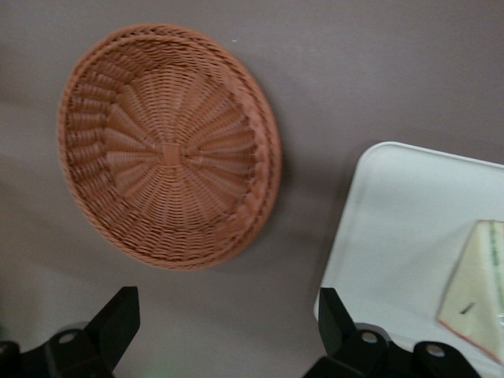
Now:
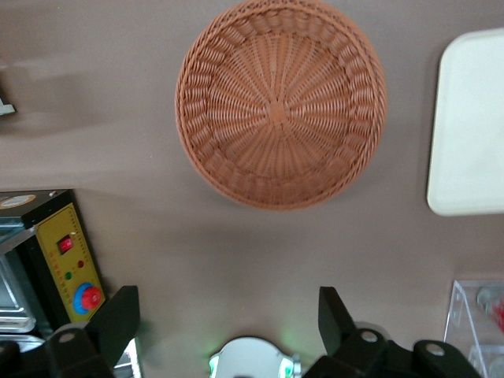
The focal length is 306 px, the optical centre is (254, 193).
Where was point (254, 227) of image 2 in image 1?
[130, 267]
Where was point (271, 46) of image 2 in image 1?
[182, 82]
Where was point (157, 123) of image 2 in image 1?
[56, 121]
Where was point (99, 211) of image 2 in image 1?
out of view
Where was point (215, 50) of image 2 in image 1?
[118, 65]
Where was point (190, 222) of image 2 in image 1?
[67, 237]
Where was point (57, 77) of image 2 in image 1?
out of view
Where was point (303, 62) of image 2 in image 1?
[212, 110]
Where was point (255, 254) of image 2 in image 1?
hidden
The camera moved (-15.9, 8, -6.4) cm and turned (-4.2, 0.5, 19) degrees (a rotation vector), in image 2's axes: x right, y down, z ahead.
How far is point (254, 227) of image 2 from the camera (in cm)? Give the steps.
In image 1: (130, 267)
Lens distortion: small
With the camera's turn undone = (130, 267) rotated by (4.2, -0.5, -19) degrees = (156, 280)
Disparity in x = 156 − 254 = -98 px
Pixels from centre = 156 − 254 = -98 px
Depth = (focal length × move right − pixels from centre × move ahead) / disparity = (306 × (-15.9) − (-98) × (-6.4)) / (-98) = (-4865.4 − 627.2) / (-98) = -5492.6 / (-98) = 56.0 cm
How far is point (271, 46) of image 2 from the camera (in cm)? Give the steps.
In image 1: (182, 82)
Lens distortion: small
With the camera's turn undone = (182, 82) rotated by (4.2, -0.5, -19) degrees = (140, 87)
Disparity in x = 140 − 271 = -131 px
Pixels from centre = 140 − 254 = -114 px
Depth = (focal length × move right − pixels from centre × move ahead) / disparity = (306 × (-15.9) − (-114) × (-6.4)) / (-131) = (-4865.4 − 729.6) / (-131) = -5595 / (-131) = 42.7 cm
